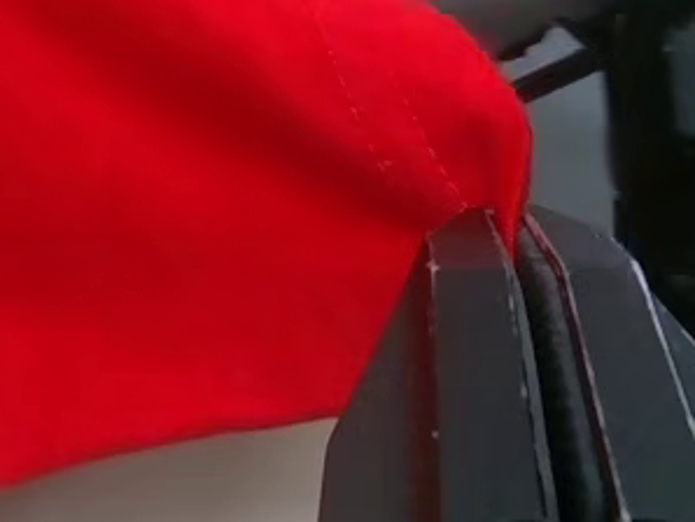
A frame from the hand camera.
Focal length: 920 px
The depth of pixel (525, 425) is sixty-three millimetres.
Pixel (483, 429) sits sixty-two millimetres from the camera.
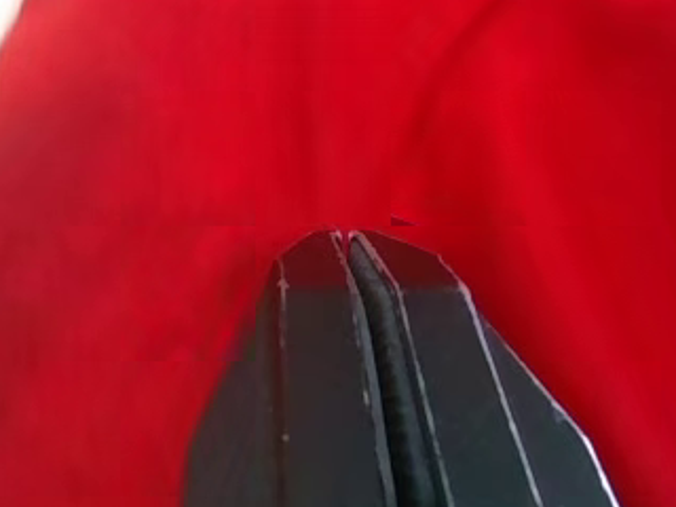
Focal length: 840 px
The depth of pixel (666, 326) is ninety millimetres.
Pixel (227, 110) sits ninety-eight millimetres from the camera.
